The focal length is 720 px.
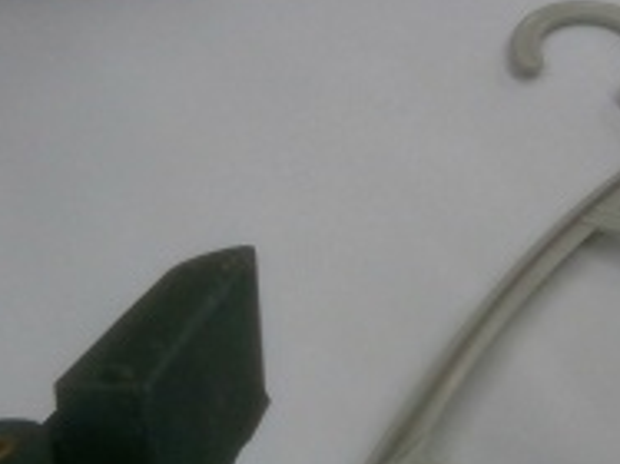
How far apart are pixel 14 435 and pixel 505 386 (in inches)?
6.24

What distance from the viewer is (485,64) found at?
28.2 cm

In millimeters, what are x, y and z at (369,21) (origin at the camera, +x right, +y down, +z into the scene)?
(26, -88, 304)

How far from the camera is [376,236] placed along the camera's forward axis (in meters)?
0.24

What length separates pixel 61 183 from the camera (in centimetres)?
27.1

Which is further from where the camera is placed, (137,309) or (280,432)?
(280,432)

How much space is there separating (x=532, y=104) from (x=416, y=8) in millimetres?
72

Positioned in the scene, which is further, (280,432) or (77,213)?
(77,213)

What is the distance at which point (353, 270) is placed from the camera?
23.4cm

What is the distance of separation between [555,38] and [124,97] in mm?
173

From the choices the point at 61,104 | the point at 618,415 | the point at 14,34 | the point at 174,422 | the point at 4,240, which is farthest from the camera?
the point at 14,34

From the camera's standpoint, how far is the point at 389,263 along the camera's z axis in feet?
0.77

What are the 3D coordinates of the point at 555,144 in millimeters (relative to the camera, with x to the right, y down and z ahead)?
(90, -32, 254)

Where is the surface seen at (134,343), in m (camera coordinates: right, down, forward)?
(-0.017, 0.011, 0.077)

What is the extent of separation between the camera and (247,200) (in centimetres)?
25.6

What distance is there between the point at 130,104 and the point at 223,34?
0.05 m

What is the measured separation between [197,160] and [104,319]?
6.7 cm

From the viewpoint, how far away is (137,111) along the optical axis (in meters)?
0.29

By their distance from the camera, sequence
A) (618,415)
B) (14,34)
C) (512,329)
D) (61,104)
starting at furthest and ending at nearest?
(14,34), (61,104), (512,329), (618,415)

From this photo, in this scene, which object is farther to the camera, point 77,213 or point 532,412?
point 77,213

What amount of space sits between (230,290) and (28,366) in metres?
0.16

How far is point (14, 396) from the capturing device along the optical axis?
0.23 metres

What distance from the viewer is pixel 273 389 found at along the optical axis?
215 millimetres
